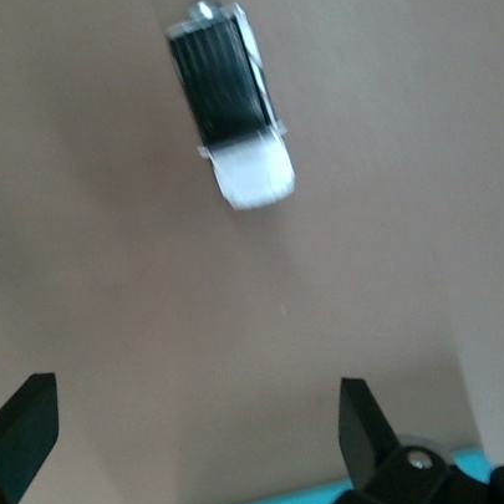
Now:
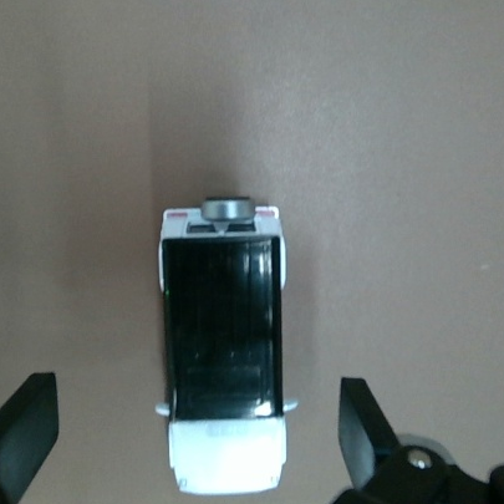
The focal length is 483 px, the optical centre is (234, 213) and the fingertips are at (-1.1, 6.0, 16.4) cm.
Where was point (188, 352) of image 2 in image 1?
[203, 104]
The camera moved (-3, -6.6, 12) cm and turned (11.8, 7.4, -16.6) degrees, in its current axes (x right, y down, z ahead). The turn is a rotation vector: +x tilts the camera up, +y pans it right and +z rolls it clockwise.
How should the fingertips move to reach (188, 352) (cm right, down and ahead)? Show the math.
Match in image 1: (203, 104)
Lens distortion: small
Corrected for the turn = (203, 104) rotated by (-11.8, -7.4, 16.6) degrees = (160, 190)
Parallax in y = 190 − 352 = -162 px
Pixels from centre = 190 − 213 = -23 px
Depth = (focal length × move down − pixels from centre × move ahead) / parallax = (483 × (-6.6) − (-23) × 12) / (-162) = (-3187.8 − (-276)) / (-162) = -2911.8 / (-162) = 18.0 cm
Right of the camera = (x − centre x) × depth / focal length = (188 − 234) × 18.0 / 483 = -1.7 cm
Down from the camera = (y − centre y) × depth / focal length = (352 − 213) × 18.0 / 483 = 5.2 cm
Offset = (right, down, depth) − fingertips = (-1.7, 5.2, 18.0) − (-1.1, 6.0, 16.4) = (-0.6, -0.8, 1.6) cm
Would closing now pinch that exact spot? no
